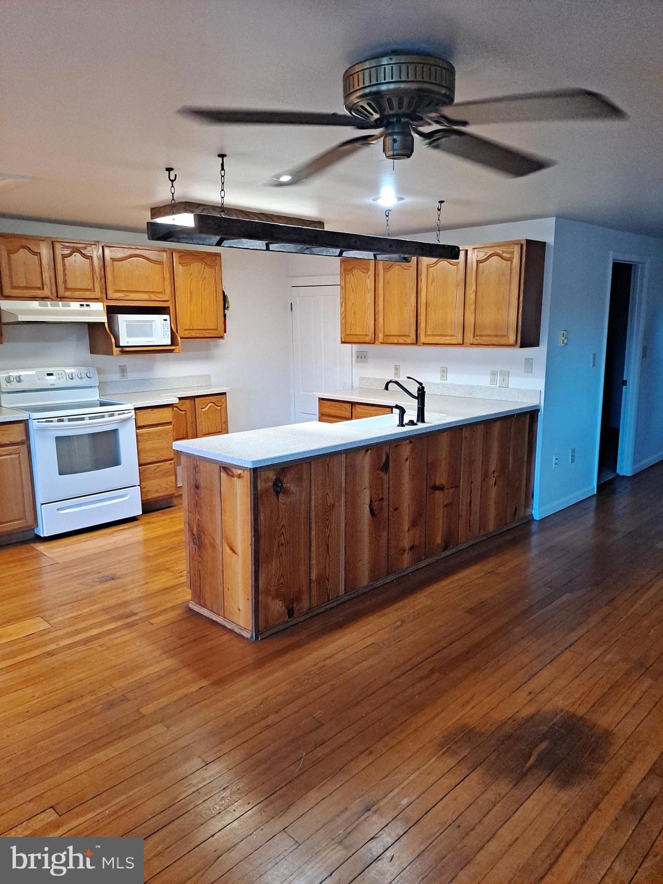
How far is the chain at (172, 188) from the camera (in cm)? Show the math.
Edge pixels: (169, 166), (175, 213)
Actual span ≈ 23.7 cm
Span in the image = sqrt((175 - 169)^2 + (213 - 166)^2) = 47 px
Focal length ≈ 640 px
Depth = focal length * actual span / span in the image = 640 * 23.7 / 47 = 322.7 cm
